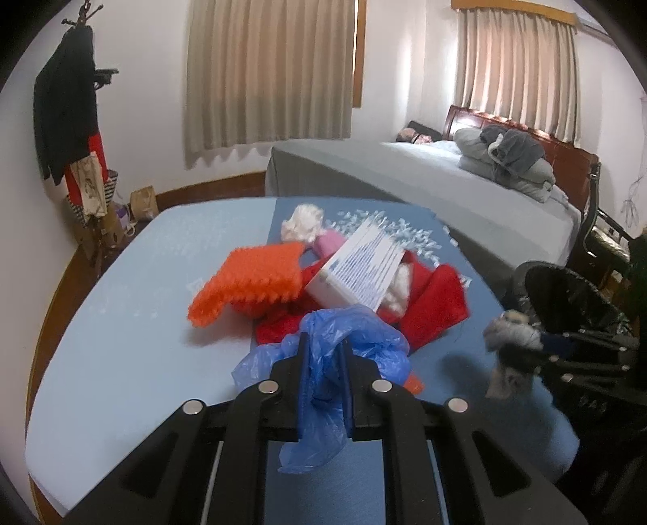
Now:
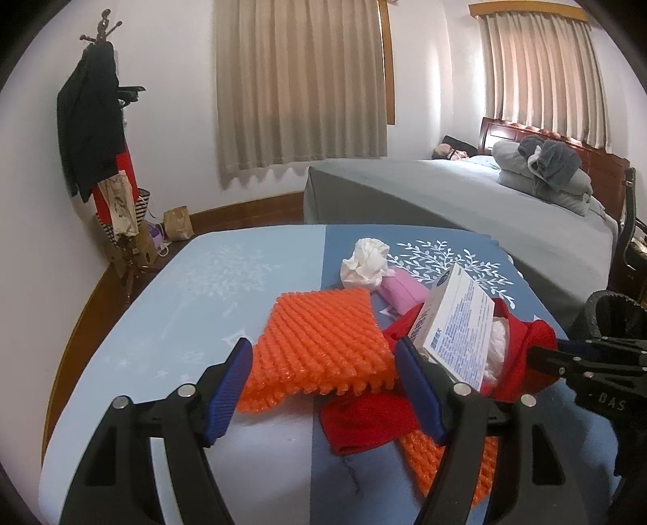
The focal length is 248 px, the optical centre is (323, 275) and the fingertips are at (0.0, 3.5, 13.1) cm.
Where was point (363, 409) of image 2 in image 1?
[286, 325]
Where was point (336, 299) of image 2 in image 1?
[273, 249]
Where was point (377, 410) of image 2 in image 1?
[295, 323]
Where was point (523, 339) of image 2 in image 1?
[427, 280]
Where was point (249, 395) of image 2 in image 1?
[199, 307]
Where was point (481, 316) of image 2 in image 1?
[385, 258]
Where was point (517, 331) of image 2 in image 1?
[421, 273]
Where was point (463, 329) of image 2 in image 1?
[364, 263]
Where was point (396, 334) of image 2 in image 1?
[314, 270]
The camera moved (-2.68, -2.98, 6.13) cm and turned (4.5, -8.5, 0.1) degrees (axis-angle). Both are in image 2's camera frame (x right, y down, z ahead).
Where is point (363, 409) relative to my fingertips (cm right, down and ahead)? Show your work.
Match in image 1: (286, 325)
Lens distortion: too large to triangulate
Depth by eye: about 14.7 cm
Right of the camera: about 2.7 cm
Down from the camera: about 9.0 cm
Offset = (right, down, depth) - fingertips = (2.7, 9.0, 14.7) - (0.0, 3.5, 13.1) = (2.7, 5.5, 1.6) cm
Between the fingers? no
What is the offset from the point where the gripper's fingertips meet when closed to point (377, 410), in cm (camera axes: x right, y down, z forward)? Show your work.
Match in image 1: (295, 323)
Lens distortion: too large to triangulate
Depth by eye: about 14.3 cm
Right of the camera: about 3.5 cm
Down from the camera: about 8.9 cm
Offset = (right, down, depth) - fingertips = (3.5, 8.9, 14.3) - (0.0, 3.5, 13.1) = (3.5, 5.4, 1.2) cm
Between the fingers? no
